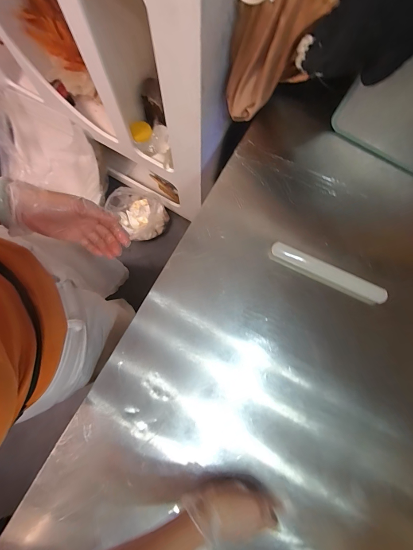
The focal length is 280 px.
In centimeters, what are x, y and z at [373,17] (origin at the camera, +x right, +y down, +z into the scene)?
(20.9, -32.2, 35.3)

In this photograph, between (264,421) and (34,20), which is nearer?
(34,20)

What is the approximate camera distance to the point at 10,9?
2.600 ft

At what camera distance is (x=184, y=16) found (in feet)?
1.630

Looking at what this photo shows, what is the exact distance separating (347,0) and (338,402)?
4.921 ft

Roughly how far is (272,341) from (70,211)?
1461 millimetres

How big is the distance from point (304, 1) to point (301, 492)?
1369 mm

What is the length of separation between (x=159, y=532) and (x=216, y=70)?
2.653 feet

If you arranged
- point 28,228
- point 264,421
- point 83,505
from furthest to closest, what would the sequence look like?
point 264,421
point 83,505
point 28,228

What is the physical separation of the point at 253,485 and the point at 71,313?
1.315ft

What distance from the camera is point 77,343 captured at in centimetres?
44.9

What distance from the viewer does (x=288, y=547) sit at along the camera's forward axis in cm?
84.7

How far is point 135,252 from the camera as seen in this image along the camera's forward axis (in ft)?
4.600

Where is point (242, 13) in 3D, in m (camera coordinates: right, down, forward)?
(0.067, -0.486, 0.522)

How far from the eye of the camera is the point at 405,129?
21.83 inches

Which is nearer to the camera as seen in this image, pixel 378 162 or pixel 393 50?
pixel 393 50

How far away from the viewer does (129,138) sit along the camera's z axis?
1032 millimetres

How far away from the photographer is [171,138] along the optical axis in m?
1.006

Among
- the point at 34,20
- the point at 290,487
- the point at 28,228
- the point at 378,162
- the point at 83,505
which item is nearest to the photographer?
the point at 28,228

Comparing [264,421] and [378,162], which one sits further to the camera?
[264,421]

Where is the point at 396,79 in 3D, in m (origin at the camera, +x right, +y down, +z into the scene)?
(0.336, -0.346, 0.498)

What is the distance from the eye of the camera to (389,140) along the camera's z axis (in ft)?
1.892

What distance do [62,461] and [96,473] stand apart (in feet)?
0.203
